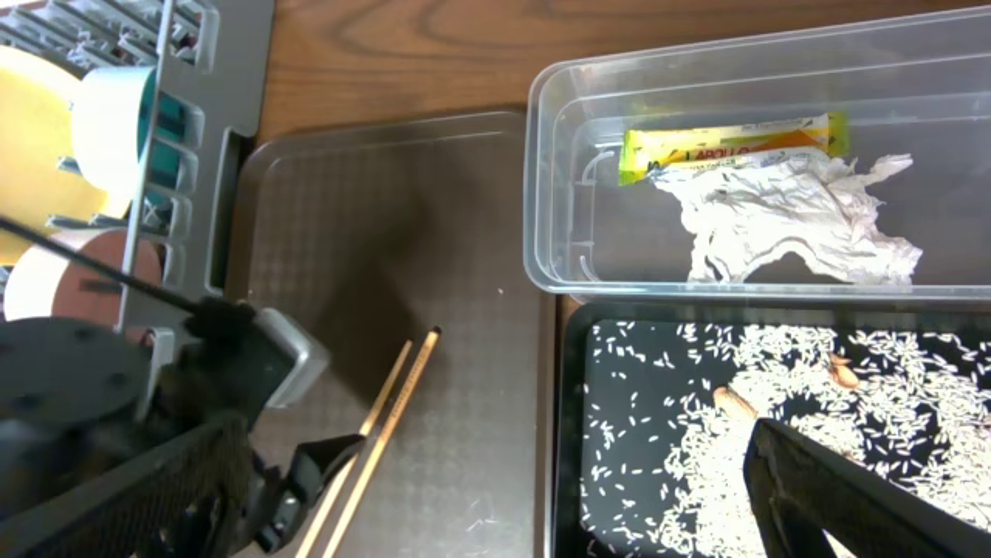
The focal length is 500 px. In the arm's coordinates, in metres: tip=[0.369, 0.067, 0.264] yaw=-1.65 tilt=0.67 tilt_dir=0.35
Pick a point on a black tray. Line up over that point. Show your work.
Black tray: pixel (962, 323)
Going straight down, the gripper lands at: (614, 392)
Gap right in the picture: about 0.199 m
Gap up in the picture: about 0.044 m
Picture right, in the arm's axes = (cos(yaw), sin(yaw)) = (cos(-1.65), sin(-1.65)) = (-0.079, -0.997)
Picture up, in the arm's axes = (-sin(yaw), cos(yaw)) = (0.997, -0.079)
Move = gap right * picture right + gap up * picture up = 0.199 * (-0.079, -0.997) + 0.044 * (0.997, -0.079) = (0.028, -0.202) m
Goal = tip + move = (0.369, 0.067) + (0.028, -0.202) = (0.397, -0.135) m
Length of the move = sqrt(0.028^2 + (-0.202)^2) = 0.204 m
Lined up to begin with (within 0.02 m)? 0.204 >= 0.02, so no
